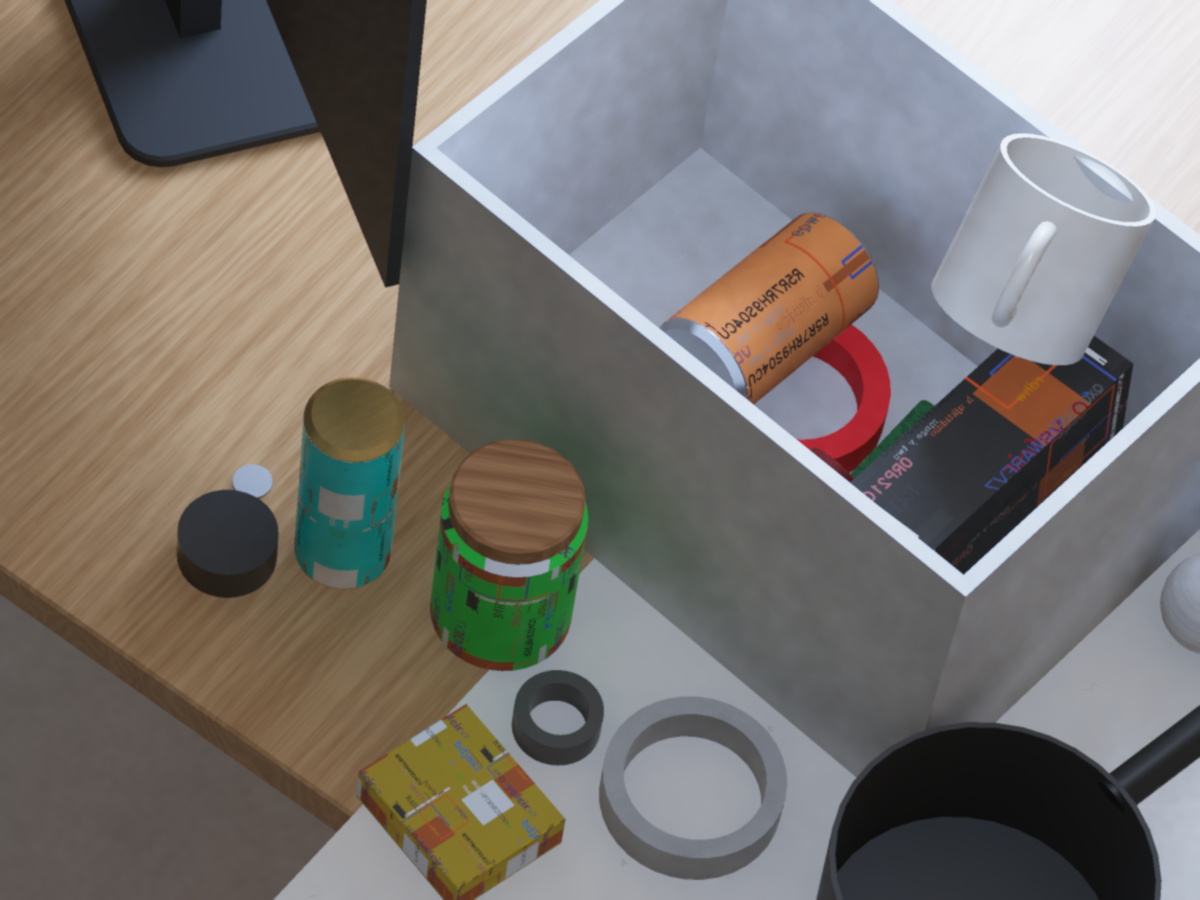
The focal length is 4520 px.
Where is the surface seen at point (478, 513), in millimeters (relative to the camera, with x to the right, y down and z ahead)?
(-63, 33, 2344)

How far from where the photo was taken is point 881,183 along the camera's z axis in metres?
2.530

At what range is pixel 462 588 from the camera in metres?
2.375

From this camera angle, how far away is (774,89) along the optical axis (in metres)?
2.549

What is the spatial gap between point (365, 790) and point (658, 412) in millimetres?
252

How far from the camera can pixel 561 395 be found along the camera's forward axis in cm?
239.5

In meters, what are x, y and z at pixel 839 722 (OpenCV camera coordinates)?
(0.127, 0.144, 2.395)

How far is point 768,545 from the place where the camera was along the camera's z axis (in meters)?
2.335

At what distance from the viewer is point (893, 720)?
235.3 cm

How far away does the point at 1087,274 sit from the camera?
91.64 inches

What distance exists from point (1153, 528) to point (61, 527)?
59.2cm

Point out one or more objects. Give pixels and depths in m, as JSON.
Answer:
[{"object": "cylinder", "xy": [227, 543], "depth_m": 2.436}, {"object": "jar", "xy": [508, 555], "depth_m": 2.337}]

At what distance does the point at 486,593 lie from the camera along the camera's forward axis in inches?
93.15

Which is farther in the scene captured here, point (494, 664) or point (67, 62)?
point (67, 62)

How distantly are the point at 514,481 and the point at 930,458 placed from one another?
21.8 centimetres

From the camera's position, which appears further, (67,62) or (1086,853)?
(67,62)

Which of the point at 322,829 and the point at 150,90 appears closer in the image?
the point at 150,90

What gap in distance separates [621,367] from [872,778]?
0.248 metres
